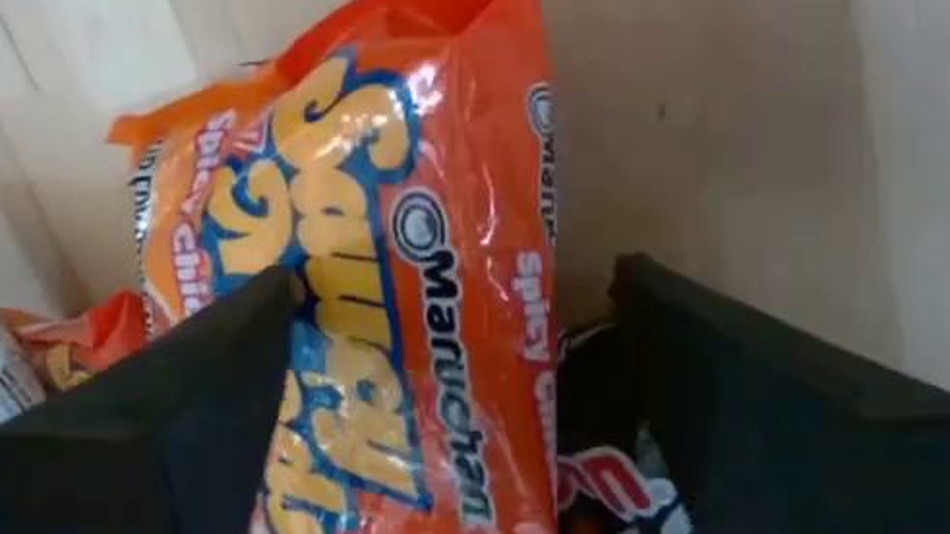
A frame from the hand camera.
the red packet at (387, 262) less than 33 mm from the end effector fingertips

Yes.

